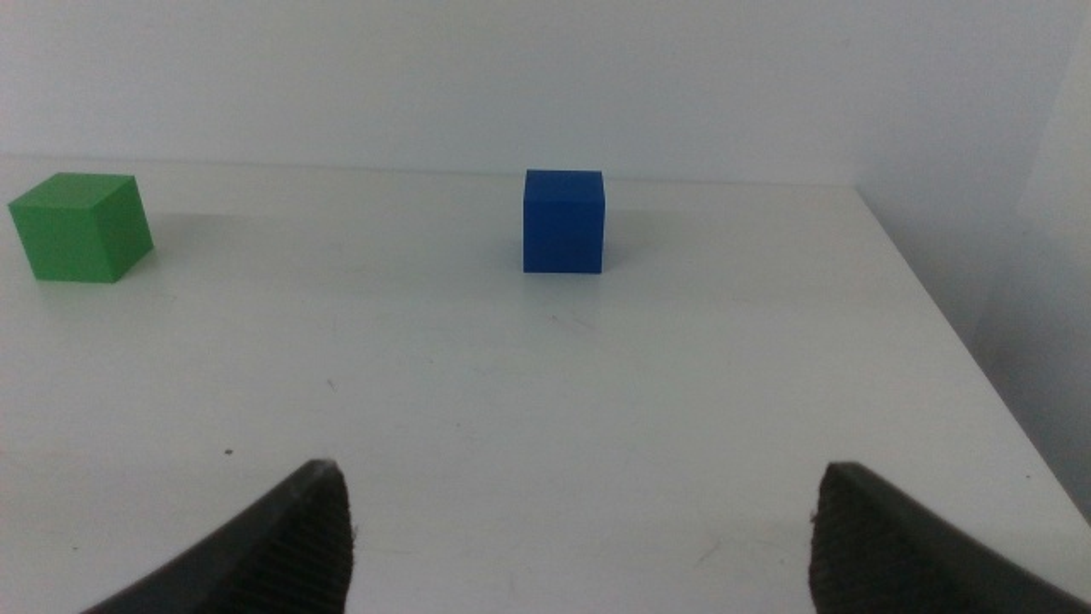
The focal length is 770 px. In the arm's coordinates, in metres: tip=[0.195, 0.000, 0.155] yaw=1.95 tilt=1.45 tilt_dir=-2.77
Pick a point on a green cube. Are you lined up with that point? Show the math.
Green cube: pixel (80, 222)
Going straight down, the gripper lands: below the image
Error right in the image ≈ -0.278 m
Error up in the image ≈ 0.335 m
Image right, in the arm's axes = (cos(yaw), sin(yaw)) = (cos(1.95), sin(1.95)) = (-0.370, 0.929)
Image up, in the arm's axes = (-sin(yaw), cos(yaw)) = (-0.929, -0.370)
Move = error right × image right + error up × image up = -0.278 × (-0.370, 0.929) + 0.335 × (-0.929, -0.370) = (-0.208, -0.382) m
Target = tip + move = (0.195, 0.000) + (-0.208, -0.382) = (-0.013, -0.382) m
Length of the move = √((-0.208)² + (-0.382)²) = 0.435 m
Lined up (within 0.02 m)? 0.435 ≥ 0.02, so no
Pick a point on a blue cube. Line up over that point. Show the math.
Blue cube: pixel (563, 193)
Going straight down, the gripper lands: below the image
Error right in the image ≈ 0.006 m
Error up in the image ≈ 0.367 m
Image right, in the arm's axes = (cos(yaw), sin(yaw)) = (cos(1.95), sin(1.95)) = (-0.370, 0.929)
Image up, in the arm's axes = (-sin(yaw), cos(yaw)) = (-0.929, -0.370)
Move = error right × image right + error up × image up = 0.006 × (-0.370, 0.929) + 0.367 × (-0.929, -0.370) = (-0.343, -0.130) m
Target = tip + move = (0.195, 0.000) + (-0.343, -0.130) = (-0.148, -0.130) m
Length of the move = √((-0.343)² + (-0.130)²) = 0.367 m
Lined up before the move (within 0.02 m)? 0.367 ≥ 0.02, so no
